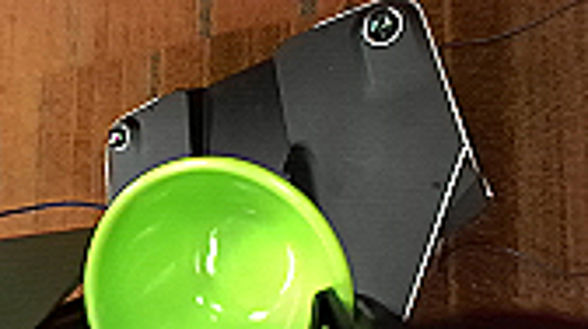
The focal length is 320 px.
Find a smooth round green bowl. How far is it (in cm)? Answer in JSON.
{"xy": [215, 253], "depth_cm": 17.0}
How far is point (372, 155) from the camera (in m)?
0.422
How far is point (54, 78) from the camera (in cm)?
114.5
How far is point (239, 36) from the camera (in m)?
0.861
